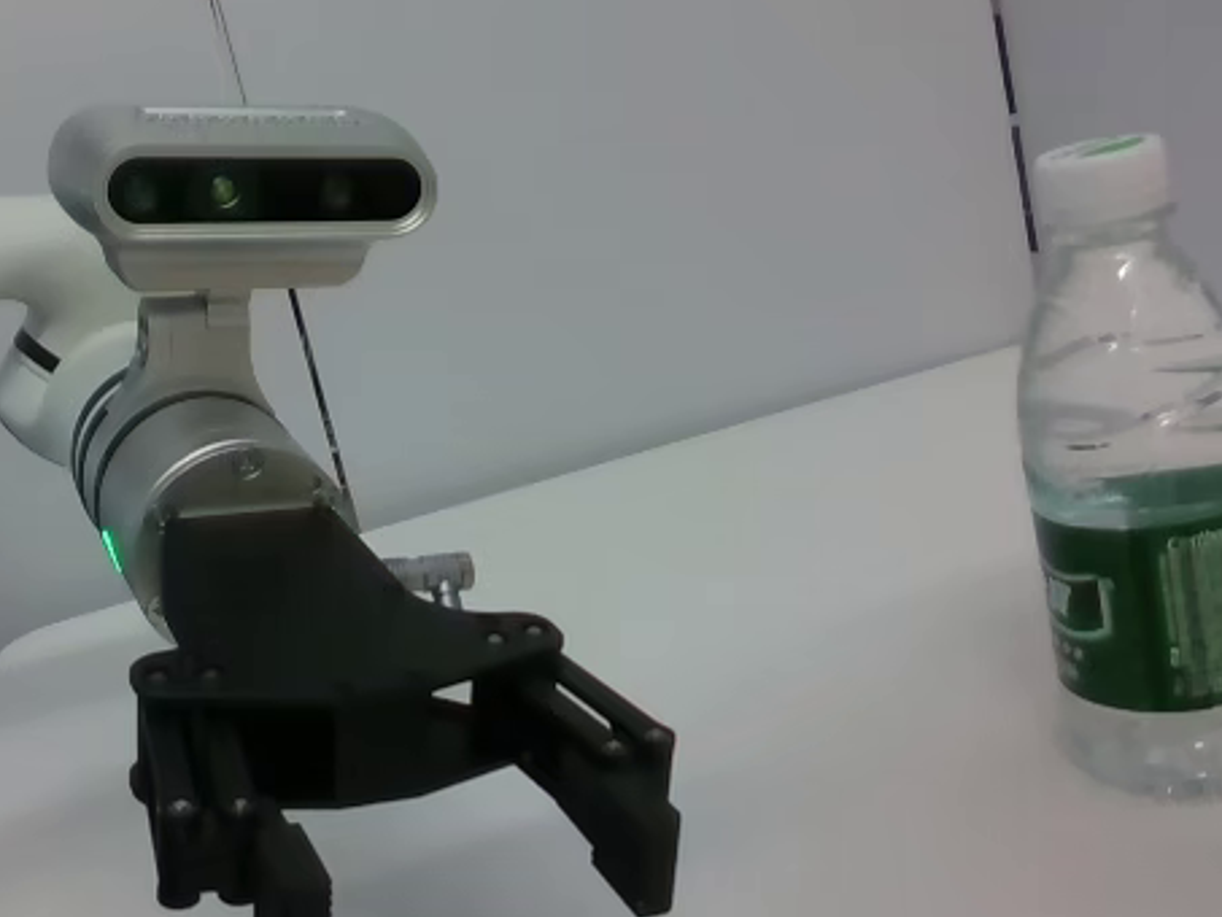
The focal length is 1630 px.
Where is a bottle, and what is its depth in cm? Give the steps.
Pixel: (1126, 338)
Endpoints: (1122, 138), (1122, 788)
Size in the image = 788 - 138 = 650 px
True size ≈ 17.8 cm
Distance = focal length * true size / size in the image = 1630 * 17.8 / 650 = 44.6 cm
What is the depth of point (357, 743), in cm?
33.0
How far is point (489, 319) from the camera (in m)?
0.876
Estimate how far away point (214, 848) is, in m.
0.303
